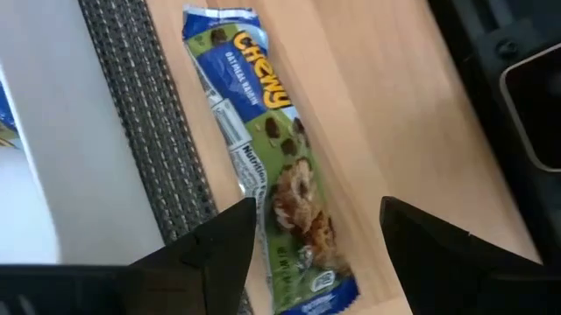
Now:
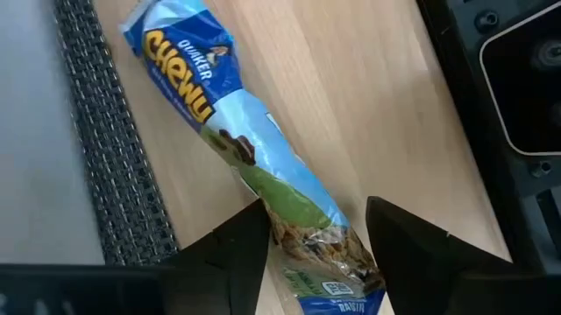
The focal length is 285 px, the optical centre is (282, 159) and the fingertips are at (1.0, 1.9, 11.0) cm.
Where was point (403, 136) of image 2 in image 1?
[431, 153]
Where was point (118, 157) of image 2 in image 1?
[174, 155]
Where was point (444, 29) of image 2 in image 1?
[467, 57]
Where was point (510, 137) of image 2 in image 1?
[537, 155]
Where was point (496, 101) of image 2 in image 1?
[521, 122]
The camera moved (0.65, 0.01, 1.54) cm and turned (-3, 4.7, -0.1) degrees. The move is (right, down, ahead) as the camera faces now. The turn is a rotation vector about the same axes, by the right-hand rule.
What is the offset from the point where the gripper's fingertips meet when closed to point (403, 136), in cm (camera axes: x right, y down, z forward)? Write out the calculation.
Match in image 1: (431, 153)
Lens distortion: small
With the camera's turn undone = (431, 153) rotated by (3, -4.7, 0.1) degrees = (403, 139)
Parallax in y = 139 − 136 = 3 px, too small to triangulate
Depth ≈ 12.0 cm
Right of the camera = (x − centre x) × depth / focal length = (403 − 282) × 12.0 / 285 = 5.1 cm
Down from the camera = (y − centre y) × depth / focal length = (136 − 159) × 12.0 / 285 = -1.0 cm
Offset = (right, down, depth) − fingertips = (5.1, -1.0, 12.0) − (1.0, 1.9, 11.0) = (4.1, -2.9, 1.0) cm
Between the fingers? no
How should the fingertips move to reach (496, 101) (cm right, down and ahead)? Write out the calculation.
Match in image 1: (521, 122)
Lens distortion: small
With the camera's turn undone = (521, 122) rotated by (3, -4.7, 0.1) degrees = (485, 110)
Parallax in x = 485 − 496 = -11 px
Pixels from centre = 485 − 282 = 203 px
Depth = (focal length × move right − pixels from centre × move ahead) / parallax = (285 × 0.65 − 203 × 1.54) / (-11) = (185.25 − 312.62) / (-11) = -127.37 / (-11) = 11.6 cm
Right of the camera = (x − centre x) × depth / focal length = (496 − 282) × 11.6 / 285 = 8.7 cm
Down from the camera = (y − centre y) × depth / focal length = (101 − 159) × 11.6 / 285 = -2.4 cm
Offset = (right, down, depth) − fingertips = (8.7, -2.4, 11.6) − (1.0, 1.9, 11.0) = (7.7, -4.3, 0.6) cm
Between the fingers? no
